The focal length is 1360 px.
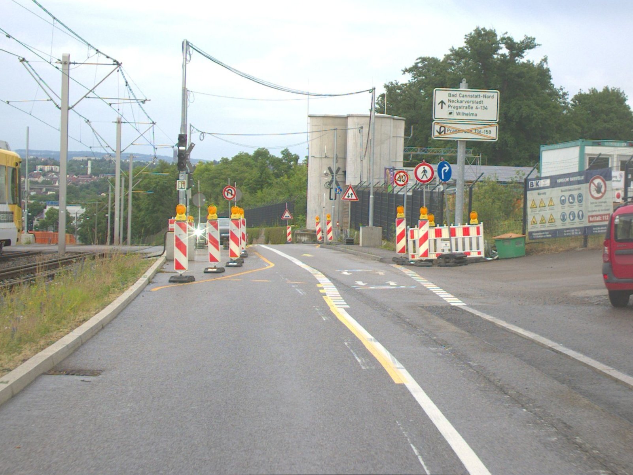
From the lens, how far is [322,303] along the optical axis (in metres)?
23.6

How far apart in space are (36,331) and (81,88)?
3691cm

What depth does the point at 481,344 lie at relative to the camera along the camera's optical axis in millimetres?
16445

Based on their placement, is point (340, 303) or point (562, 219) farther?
point (562, 219)

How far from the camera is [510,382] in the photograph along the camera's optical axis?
12.7m

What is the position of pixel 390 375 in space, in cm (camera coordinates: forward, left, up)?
(1306, -72, -132)

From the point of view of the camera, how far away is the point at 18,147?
43588mm

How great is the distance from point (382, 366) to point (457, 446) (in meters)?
4.71

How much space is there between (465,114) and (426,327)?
2109 cm

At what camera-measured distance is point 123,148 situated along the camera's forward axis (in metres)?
79.2

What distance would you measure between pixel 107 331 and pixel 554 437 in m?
8.40

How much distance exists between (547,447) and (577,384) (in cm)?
332

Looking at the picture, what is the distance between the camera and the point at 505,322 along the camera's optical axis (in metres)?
18.9

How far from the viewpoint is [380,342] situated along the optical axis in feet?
53.7

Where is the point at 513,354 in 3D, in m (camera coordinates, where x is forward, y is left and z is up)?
(15.08, -2.20, -1.30)

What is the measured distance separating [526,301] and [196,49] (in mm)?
20525

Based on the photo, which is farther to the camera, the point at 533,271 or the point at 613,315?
the point at 533,271

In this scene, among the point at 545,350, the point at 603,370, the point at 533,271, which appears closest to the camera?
the point at 603,370

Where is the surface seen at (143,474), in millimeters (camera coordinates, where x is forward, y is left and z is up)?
(8098, 1029, -1399)

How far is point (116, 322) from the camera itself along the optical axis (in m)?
17.8

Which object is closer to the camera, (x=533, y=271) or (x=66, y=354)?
(x=66, y=354)

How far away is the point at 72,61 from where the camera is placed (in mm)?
50465

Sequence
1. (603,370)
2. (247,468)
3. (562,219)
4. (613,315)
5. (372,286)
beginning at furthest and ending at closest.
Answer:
(562,219) → (372,286) → (613,315) → (603,370) → (247,468)
